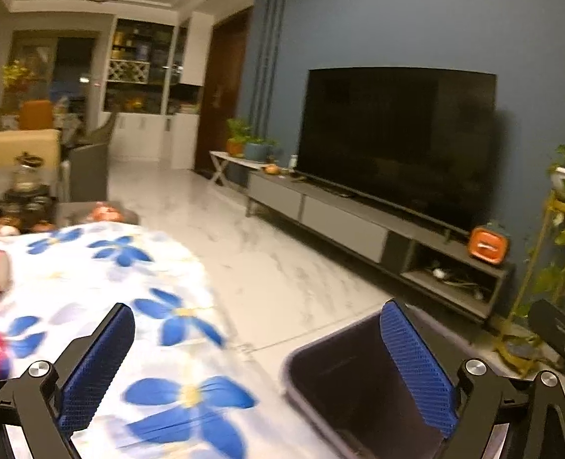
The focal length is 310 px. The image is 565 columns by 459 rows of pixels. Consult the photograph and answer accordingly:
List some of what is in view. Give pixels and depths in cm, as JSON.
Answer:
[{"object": "bin", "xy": [342, 383], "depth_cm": 37.5}]

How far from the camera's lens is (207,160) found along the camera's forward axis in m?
4.09

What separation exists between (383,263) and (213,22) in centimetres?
435.2

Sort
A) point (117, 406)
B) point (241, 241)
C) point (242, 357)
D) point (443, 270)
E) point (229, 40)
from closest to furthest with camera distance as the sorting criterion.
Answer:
point (117, 406)
point (242, 357)
point (443, 270)
point (241, 241)
point (229, 40)

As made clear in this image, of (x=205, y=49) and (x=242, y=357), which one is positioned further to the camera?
(x=205, y=49)

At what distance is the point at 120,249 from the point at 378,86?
5.924 feet

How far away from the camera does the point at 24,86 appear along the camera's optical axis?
90.58 inches

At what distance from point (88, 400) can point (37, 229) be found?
81.6 cm

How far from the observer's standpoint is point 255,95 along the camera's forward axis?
121.01 inches

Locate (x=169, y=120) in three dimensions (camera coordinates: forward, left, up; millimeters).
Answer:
(4556, 1834, 1786)

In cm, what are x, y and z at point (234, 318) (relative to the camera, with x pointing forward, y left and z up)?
(121.4, 19.3, -36.8)

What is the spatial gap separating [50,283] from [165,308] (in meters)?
0.15

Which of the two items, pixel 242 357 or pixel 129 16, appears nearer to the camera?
pixel 242 357

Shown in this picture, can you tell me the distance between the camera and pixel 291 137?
2678mm

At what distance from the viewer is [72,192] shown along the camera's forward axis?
1711 millimetres

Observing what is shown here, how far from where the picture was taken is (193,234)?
2.03 meters

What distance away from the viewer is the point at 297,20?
2.42m

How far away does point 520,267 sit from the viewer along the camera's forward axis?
1.25m
